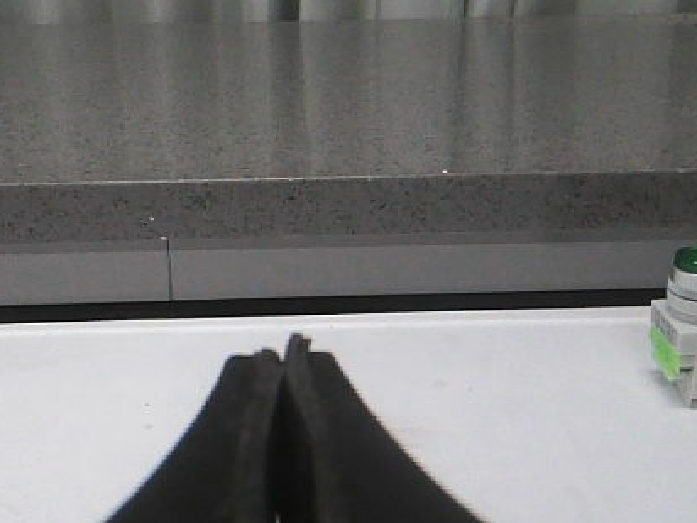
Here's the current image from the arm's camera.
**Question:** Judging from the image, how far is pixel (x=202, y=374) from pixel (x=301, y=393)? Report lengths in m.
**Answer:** About 0.389m, straight-line.

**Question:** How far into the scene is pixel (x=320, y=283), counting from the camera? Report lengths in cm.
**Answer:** Depth: 55.3cm.

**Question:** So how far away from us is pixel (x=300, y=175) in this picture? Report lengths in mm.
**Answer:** Somewhere near 513mm.

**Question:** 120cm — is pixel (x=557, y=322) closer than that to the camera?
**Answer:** Yes.

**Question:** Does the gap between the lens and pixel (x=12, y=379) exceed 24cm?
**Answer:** Yes.

